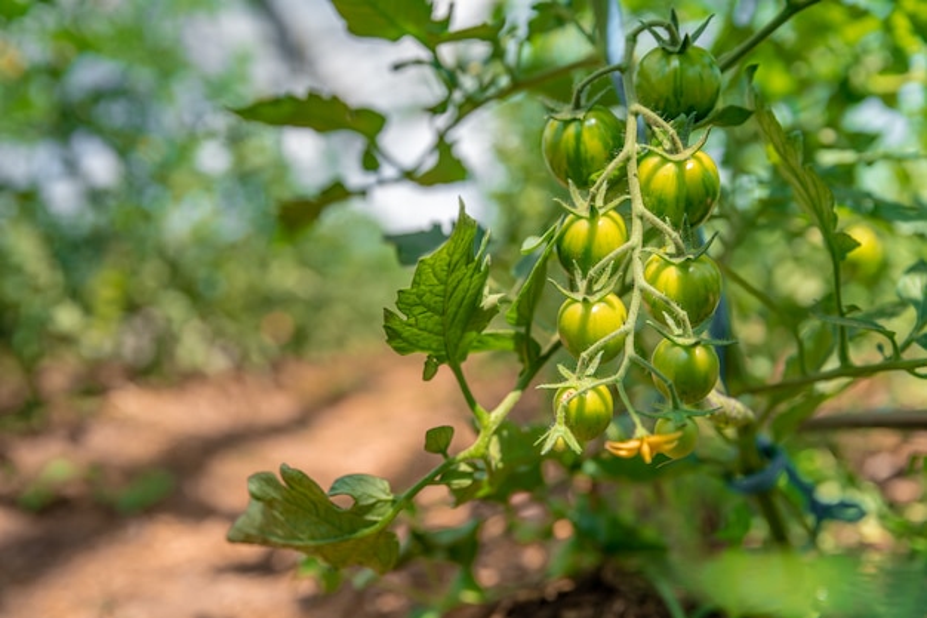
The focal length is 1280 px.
### How far away from the viewer does the yellow tomato flower sit, in mm?
387 mm

### Compute the depth of the unripe tomato at column 678, row 82 in camera coordinates. Use mm.
440 mm

### Can you estimate how far the unripe tomato at column 678, row 82 is from the cluster of green tomatoes at column 664, row 267, in mm?
71 mm

### What's the camera's distance to the green leaf at column 316, row 520, in mm?
467 mm

### How far is point column 450, row 282 located from the yellow tomato flower at column 644, row 445, in mm?
93 mm

### Please estimate how far the green leaf at column 316, row 520 lies from the green tomato at column 680, row 187. Use mm.
178 mm

